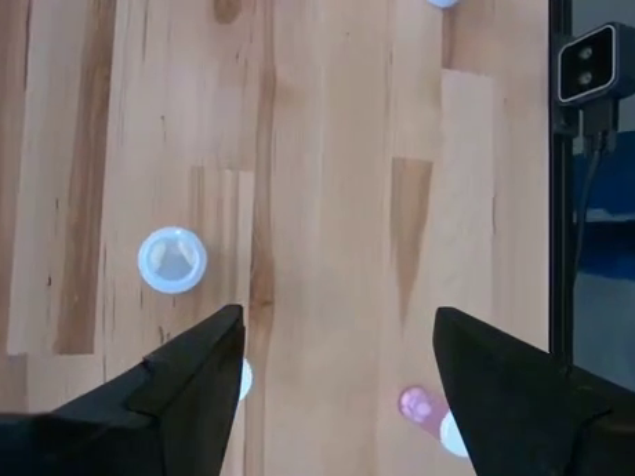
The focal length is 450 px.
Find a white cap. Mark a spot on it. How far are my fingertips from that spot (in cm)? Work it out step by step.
Where the fingertips would meet: pixel (349, 329), depth: about 11.0 cm
White cap: pixel (171, 258), depth: about 20.7 cm
Forward = object depth - fingertip depth = 20.7 - 11.0 = 9.7 cm
Right of the fingertips: about -7.3 cm
Down from the fingertips: about -1.5 cm
Straight-line distance = sqrt(forward^2 + right^2 + down^2) = sqrt(9.7^2 + (-7.3)^2 + (-1.5)^2) = 12.2 cm
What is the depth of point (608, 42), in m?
0.30
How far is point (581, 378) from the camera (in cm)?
7.0
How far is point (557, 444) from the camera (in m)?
0.06
